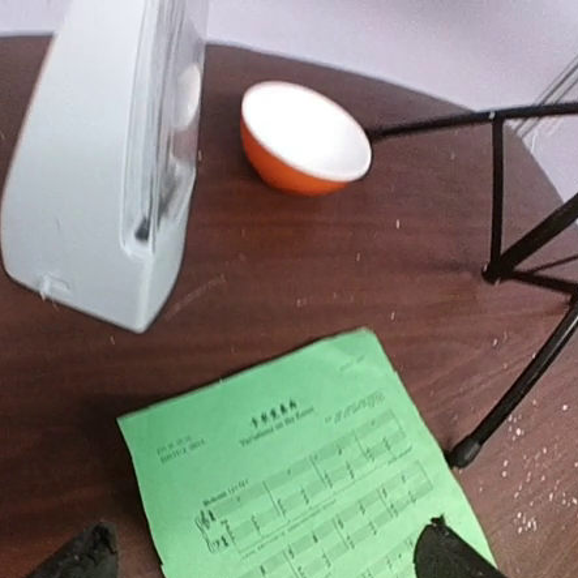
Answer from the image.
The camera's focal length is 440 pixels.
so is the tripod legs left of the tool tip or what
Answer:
no
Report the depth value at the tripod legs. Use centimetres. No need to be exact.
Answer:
30 centimetres
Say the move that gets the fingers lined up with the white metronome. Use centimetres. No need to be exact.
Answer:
left 7 centimetres, then up 7 centimetres
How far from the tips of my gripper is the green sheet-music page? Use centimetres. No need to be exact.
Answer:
17 centimetres
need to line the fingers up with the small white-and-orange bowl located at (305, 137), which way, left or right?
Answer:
right
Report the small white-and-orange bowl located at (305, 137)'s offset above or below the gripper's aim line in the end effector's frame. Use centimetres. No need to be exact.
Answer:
up 9 centimetres
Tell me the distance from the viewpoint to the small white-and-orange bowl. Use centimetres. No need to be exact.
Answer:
38 centimetres
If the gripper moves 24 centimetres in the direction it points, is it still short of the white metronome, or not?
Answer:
no
